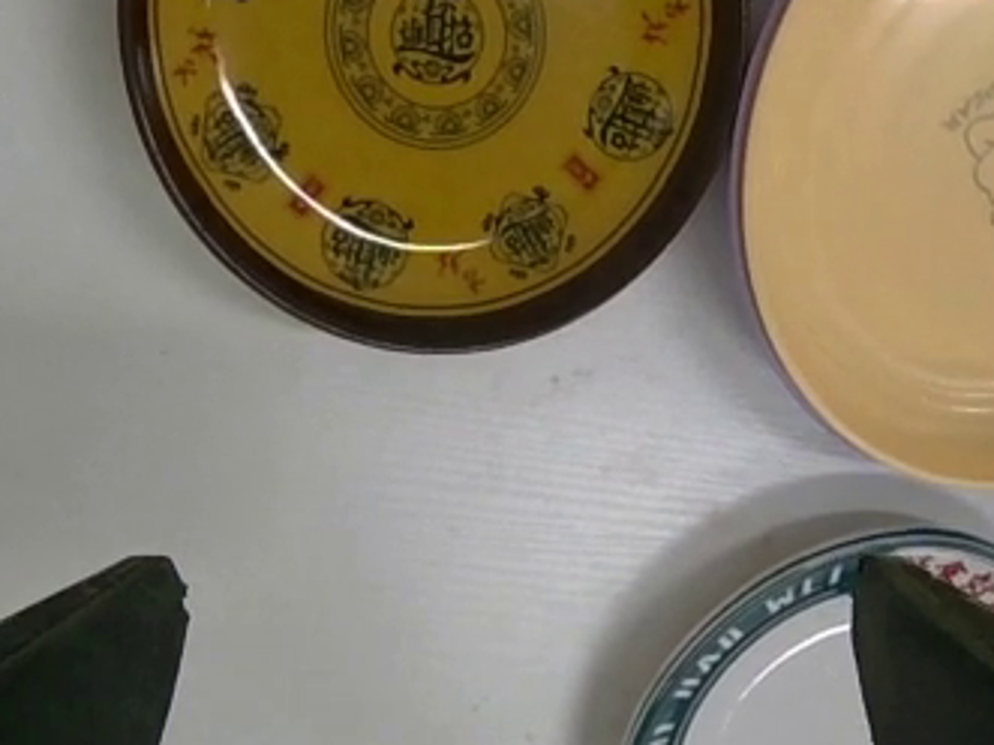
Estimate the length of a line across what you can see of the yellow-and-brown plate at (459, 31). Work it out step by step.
True size ≈ 14.9 cm
Edges: (121, 31), (743, 31)
Apparent size = 743 - 121 = 622 px
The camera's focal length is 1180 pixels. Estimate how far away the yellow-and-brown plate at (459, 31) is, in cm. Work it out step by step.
Distance from the camera = focal length × true size / apparent size = 1180 × 14.9 / 622 = 28.3 cm
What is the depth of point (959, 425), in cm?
36.5
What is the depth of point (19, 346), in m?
0.303
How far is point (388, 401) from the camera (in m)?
0.335
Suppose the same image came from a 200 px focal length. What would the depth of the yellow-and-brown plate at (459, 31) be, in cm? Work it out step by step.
Distance from the camera = focal length × true size / apparent size = 200 × 14.9 / 622 = 4.8 cm
